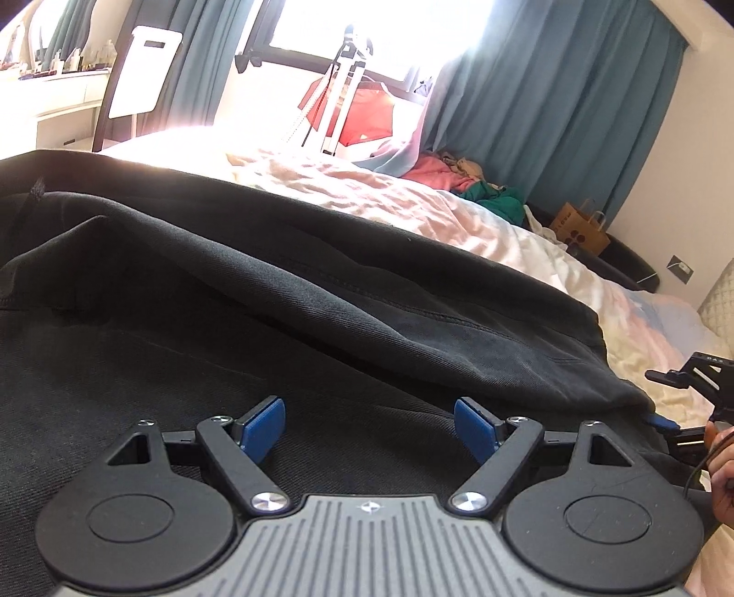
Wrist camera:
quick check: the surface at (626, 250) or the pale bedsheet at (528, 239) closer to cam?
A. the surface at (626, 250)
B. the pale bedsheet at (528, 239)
B. the pale bedsheet at (528, 239)
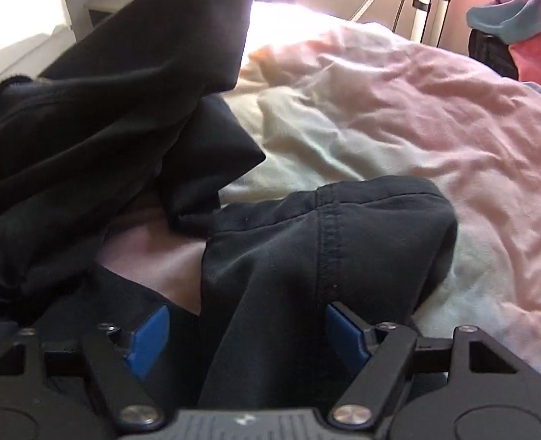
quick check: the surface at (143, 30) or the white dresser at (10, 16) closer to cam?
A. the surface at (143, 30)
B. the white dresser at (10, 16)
A. the surface at (143, 30)
